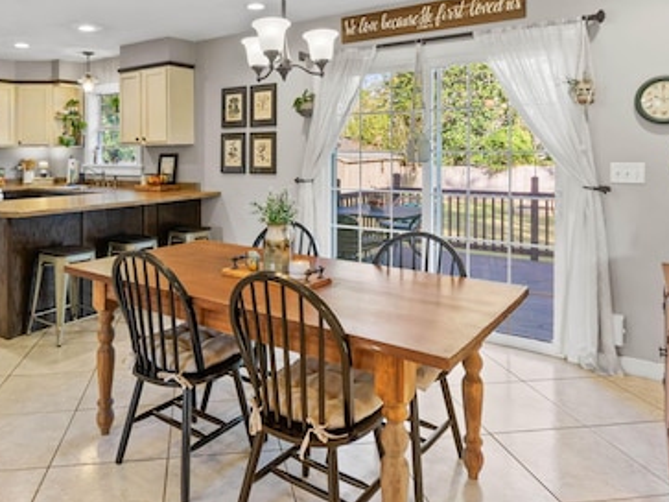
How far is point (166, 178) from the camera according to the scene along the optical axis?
5639mm

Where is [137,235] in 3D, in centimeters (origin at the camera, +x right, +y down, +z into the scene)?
(-173, -14, 477)

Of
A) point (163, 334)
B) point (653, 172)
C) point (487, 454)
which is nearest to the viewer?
point (163, 334)

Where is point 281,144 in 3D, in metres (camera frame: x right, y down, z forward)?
(-0.48, -0.94, 4.89)

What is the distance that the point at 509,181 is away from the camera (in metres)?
4.07

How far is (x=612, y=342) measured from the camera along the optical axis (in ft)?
12.2

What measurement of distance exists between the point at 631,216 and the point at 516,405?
1362 millimetres

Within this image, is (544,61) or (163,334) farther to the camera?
(544,61)

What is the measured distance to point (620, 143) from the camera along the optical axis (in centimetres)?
361

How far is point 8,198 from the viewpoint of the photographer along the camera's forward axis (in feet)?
20.0

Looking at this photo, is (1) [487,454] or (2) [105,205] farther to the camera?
(2) [105,205]

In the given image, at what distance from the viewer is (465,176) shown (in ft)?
13.8

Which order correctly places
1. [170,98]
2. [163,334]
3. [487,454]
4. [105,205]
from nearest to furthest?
[163,334] → [487,454] → [105,205] → [170,98]

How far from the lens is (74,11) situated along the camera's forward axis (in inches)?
165

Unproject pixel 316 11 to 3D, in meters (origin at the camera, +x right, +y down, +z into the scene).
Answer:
(-0.16, -1.91, 4.37)

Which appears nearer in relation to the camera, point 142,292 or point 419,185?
point 142,292

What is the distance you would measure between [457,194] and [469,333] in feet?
8.16

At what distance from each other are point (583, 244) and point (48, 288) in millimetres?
3784

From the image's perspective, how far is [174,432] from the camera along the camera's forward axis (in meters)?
2.75

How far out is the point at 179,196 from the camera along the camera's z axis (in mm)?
5025

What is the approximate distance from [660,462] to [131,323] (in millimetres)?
2347

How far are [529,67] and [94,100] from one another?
525cm

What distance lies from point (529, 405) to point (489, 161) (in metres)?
1.68
